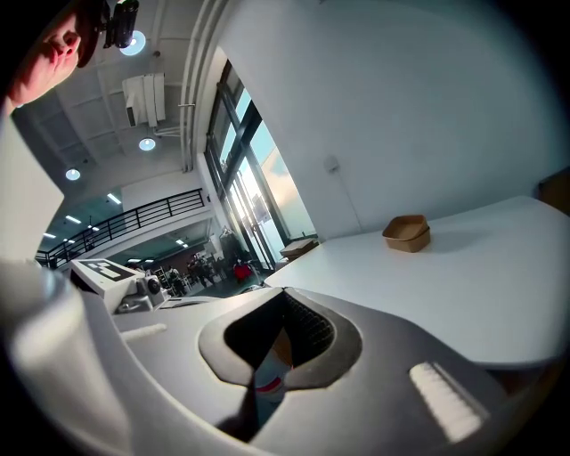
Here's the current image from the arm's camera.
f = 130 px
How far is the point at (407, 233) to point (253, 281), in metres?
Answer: 3.03
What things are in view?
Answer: A white table, a small brown open container, a grey gripper, tall windows, ceiling lights, a railing and part of a person's face.
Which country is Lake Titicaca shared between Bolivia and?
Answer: Peru.
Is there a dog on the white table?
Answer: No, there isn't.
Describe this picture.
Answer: A wide-angle view from a grey gripper shows a white table with a brown open container on it, in a high-ceilinged room with tall windows and a balcony railing, with part of a person's face at the upper left.
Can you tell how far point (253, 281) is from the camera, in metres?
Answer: 2.88
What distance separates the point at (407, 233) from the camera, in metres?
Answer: 0.39
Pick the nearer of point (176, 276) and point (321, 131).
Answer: point (321, 131)
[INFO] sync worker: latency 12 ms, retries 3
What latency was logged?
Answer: The logged latency was 12 ms.
